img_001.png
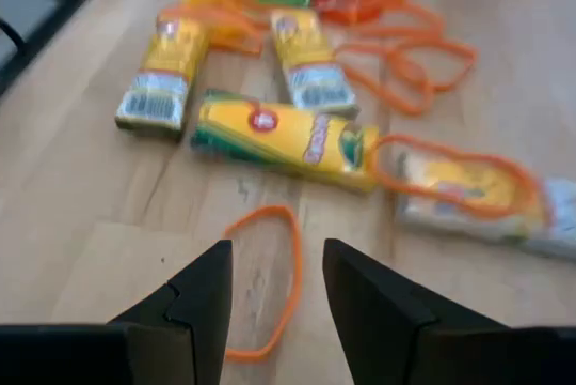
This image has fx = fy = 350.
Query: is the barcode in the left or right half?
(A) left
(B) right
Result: A
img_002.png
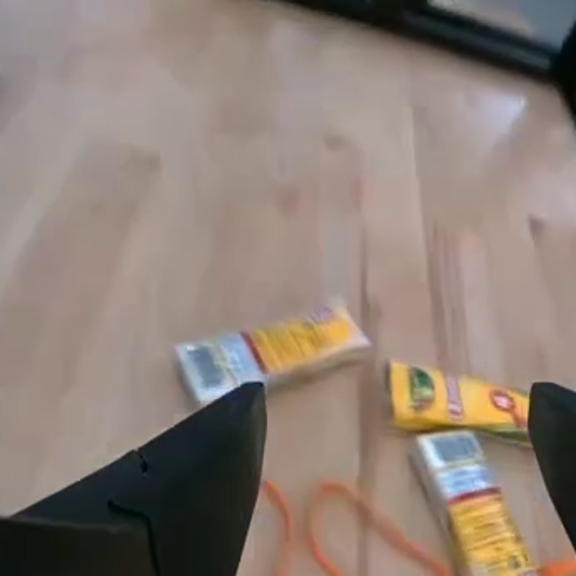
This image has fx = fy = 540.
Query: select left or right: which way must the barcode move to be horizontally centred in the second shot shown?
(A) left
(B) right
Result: B
